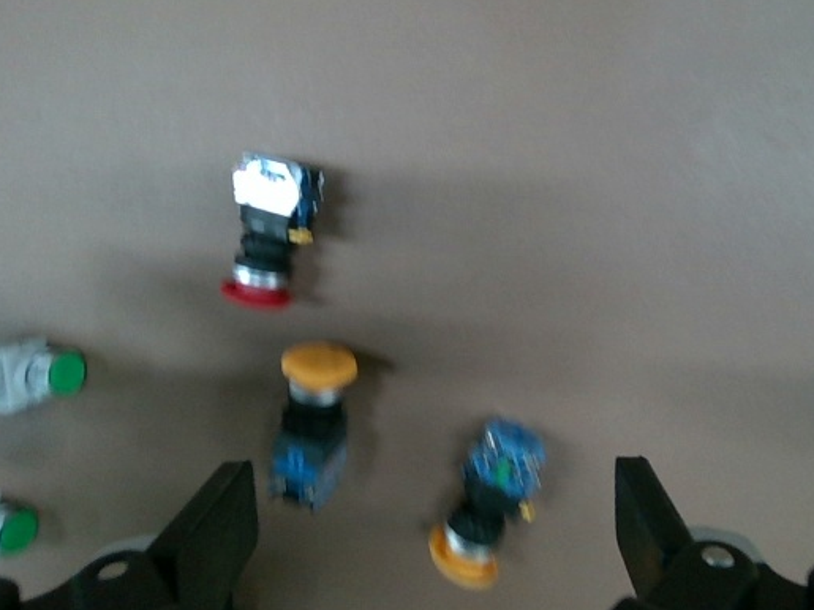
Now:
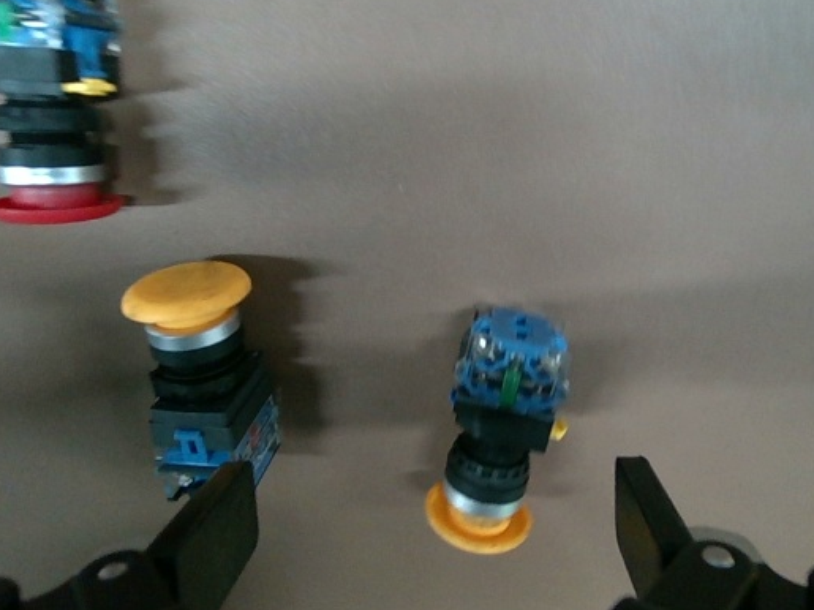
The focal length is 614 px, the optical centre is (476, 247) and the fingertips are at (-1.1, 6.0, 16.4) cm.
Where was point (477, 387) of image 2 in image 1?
[482, 469]
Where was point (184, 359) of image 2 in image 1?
[307, 408]
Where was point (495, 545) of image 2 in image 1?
[472, 584]
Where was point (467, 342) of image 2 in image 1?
[482, 438]
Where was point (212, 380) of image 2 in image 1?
[319, 424]
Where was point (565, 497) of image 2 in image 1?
[521, 562]
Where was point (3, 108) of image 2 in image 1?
[248, 235]
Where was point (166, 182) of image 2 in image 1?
[320, 292]
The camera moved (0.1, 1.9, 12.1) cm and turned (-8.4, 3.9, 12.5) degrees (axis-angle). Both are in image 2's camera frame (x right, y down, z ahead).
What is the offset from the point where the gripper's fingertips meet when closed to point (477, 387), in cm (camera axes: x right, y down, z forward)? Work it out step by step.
Same point in image 1: (482, 469)
Lens distortion: small
Corrected for the turn = (482, 469) rotated by (8.4, -3.9, -12.5) degrees = (477, 370)
Disparity in y = 370 - 387 = -17 px
Pixels from centre = 370 - 247 = 123 px
Depth = (focal length * move down - pixels from centre * move ahead) / disparity = (614 * 1.9 - 123 * 12.1) / (-17) = (1166.6 - 1488.3) / (-17) = -321.7 / (-17) = 18.9 cm
Right of the camera = (x - centre x) * depth / focal length = (477 - 476) * 18.9 / 614 = 0.0 cm
Down from the camera = (y - centre y) * depth / focal length = (387 - 247) * 18.9 / 614 = 4.3 cm
Offset = (right, down, depth) - fingertips = (0.0, 4.3, 18.9) - (-1.1, 6.0, 16.4) = (1.1, -1.7, 2.5) cm
Between the fingers? no
